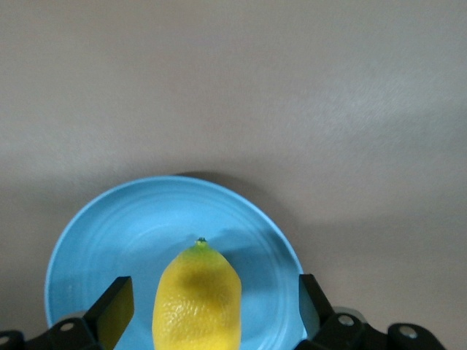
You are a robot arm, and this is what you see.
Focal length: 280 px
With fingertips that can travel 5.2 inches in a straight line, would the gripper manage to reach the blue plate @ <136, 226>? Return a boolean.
True
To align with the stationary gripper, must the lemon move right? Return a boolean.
True
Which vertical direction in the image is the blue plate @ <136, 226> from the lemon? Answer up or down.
Up
